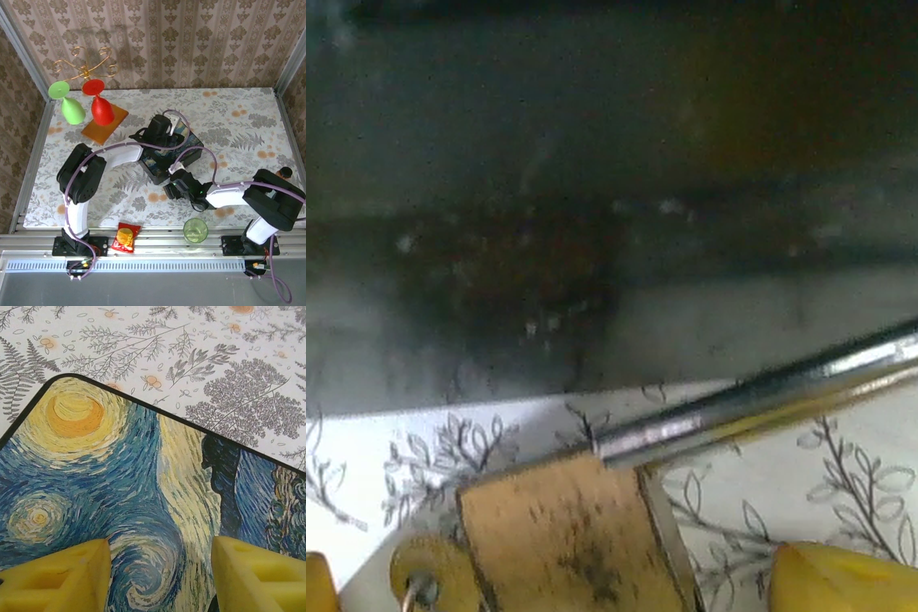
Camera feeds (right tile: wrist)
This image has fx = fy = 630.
What is the current distance between the fingertips and the padlock at <579, 565>? about 0.011 m
